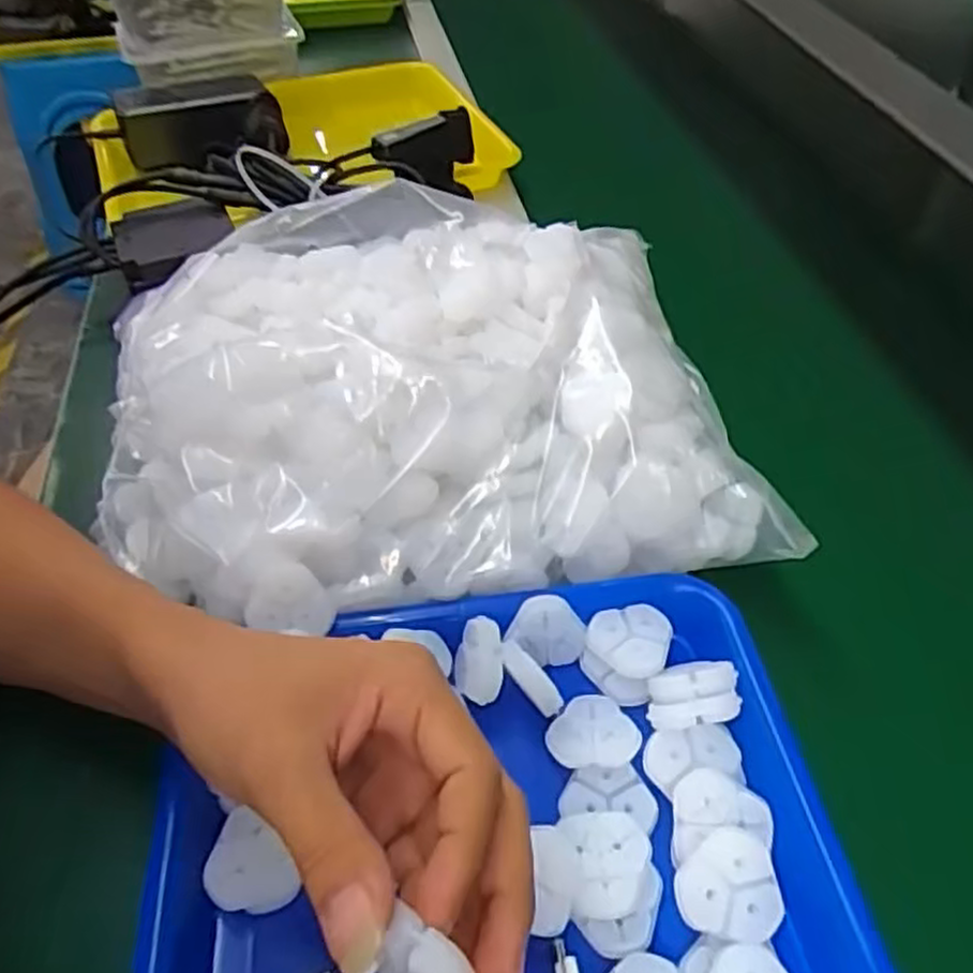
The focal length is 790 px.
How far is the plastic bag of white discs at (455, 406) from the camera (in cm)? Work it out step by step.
Endpoints: (95, 523), (726, 429)
True span ≈ 33.8 cm
Span in pixels = √((726 − 95)² + (523 − 429)²) = 638 px
Distance = focal length × true span ÷ span in pixels = 790 × 33.8 ÷ 638 = 41.9 cm
